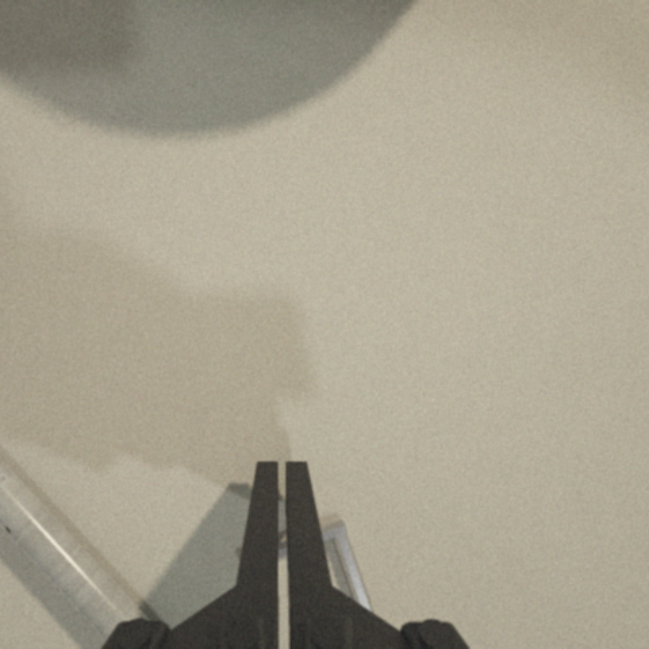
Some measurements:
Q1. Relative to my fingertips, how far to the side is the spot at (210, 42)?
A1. 2.0 cm left

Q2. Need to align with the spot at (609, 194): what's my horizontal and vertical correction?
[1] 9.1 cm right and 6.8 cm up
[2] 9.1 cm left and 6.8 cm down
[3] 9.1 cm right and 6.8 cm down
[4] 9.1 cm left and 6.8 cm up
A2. 1

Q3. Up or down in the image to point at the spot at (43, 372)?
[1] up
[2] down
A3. 1

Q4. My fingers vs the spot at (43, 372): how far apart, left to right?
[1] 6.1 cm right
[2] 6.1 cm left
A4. 2

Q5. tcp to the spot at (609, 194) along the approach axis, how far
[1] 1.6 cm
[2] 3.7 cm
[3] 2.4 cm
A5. 2

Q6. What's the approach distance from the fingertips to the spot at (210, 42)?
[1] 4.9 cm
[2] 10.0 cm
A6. 1

